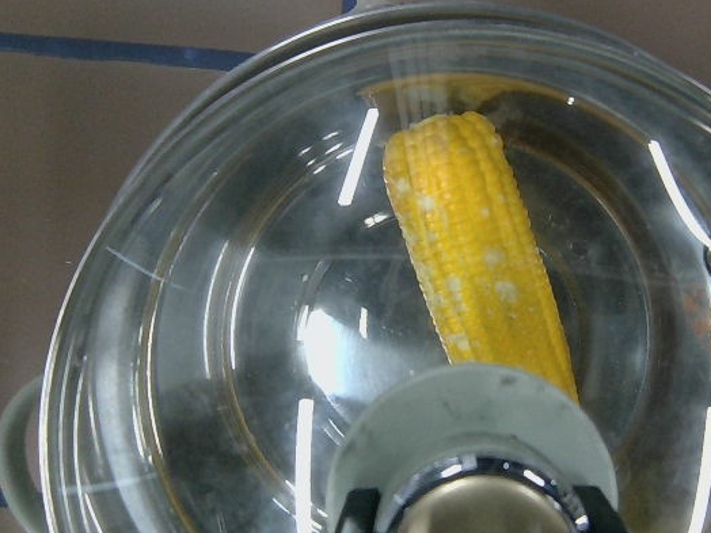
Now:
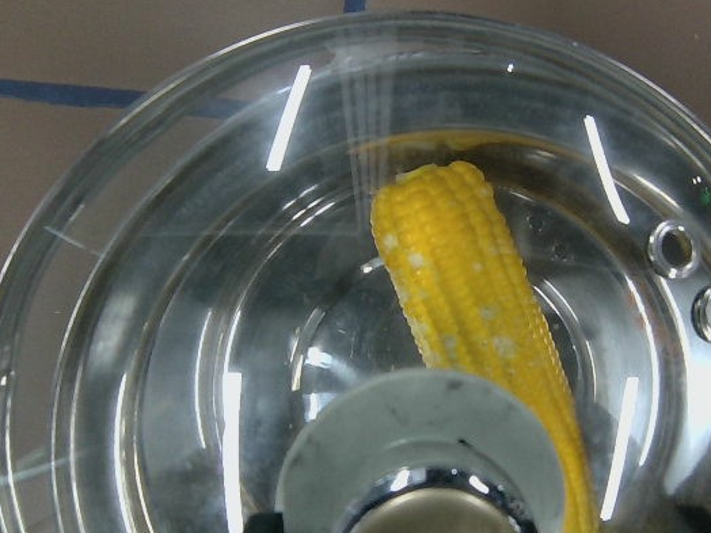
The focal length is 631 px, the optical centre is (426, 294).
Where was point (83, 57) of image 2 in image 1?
[90, 12]
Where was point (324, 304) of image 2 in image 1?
[332, 253]
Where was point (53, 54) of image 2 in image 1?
[61, 10]
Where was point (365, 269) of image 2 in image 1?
[375, 216]
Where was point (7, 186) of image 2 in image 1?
[20, 142]
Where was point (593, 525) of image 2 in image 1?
hidden
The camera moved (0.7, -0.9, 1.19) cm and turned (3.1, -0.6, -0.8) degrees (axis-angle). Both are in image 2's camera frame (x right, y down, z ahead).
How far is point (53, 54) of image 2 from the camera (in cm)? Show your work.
In image 1: (61, 10)
Lens distortion: small
Corrected for the turn = (61, 10) rotated by (-3.1, 0.6, 0.8) degrees = (81, 47)
Shift in x = 81 - 53 = 28 px
Pixels from centre = 81 - 426 = -345 px
Depth = (focal length × move right - pixels from centre × move ahead) / shift = (631 × 0.7 - (-345) × 1.19) / 28 = (441.7 - (-410.55)) / 28 = 852.25 / 28 = 30.4 cm
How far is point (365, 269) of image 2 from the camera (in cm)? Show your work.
In image 1: (375, 216)
Lens distortion: small
Corrected for the turn = (375, 216) rotated by (-3.1, 0.6, 0.8) degrees = (383, 250)
Shift in y = 250 - 269 = -19 px
Pixels from centre = 250 - 294 = -44 px
Depth = (focal length × move down - pixels from centre × move ahead) / shift = (631 × (-0.9) - (-44) × 1.19) / (-19) = (-567.9 - (-52.36)) / (-19) = -515.54 / (-19) = 27.1 cm
